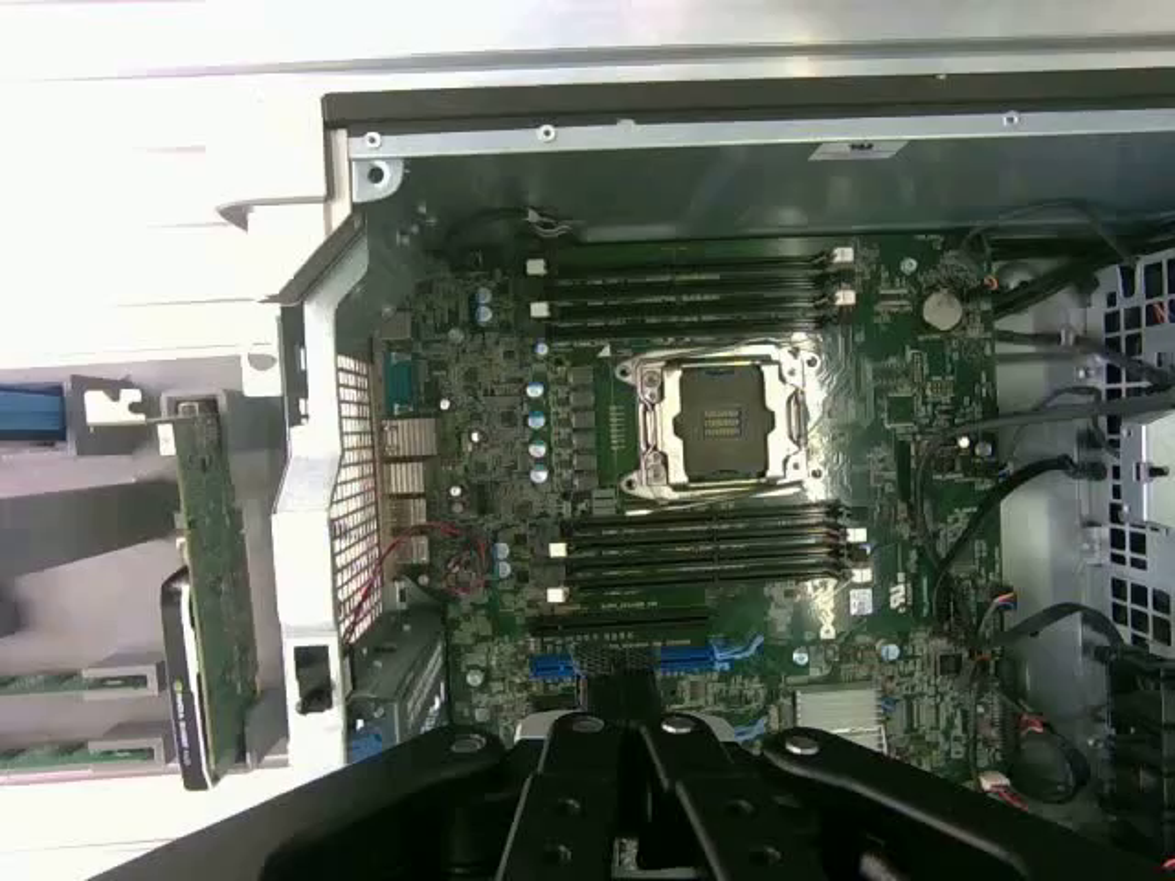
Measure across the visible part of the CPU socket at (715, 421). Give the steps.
Actual size ≈ 8.2 cm
Opposite edges: (640, 425), (805, 417)
Apparent size = √((805 - 640)² + (425 - 417)²) = 165 px
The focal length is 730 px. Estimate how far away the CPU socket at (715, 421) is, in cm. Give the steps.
Depth = focal length × actual size / apparent size = 730 × 8.2 / 165 = 36.3 cm
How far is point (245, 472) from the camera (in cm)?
36.6
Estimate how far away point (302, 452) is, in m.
0.220
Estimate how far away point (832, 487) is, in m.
0.363
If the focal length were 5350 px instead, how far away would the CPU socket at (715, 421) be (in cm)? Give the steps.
Depth = focal length × actual size / apparent size = 5350 × 8.2 / 165 = 265.9 cm
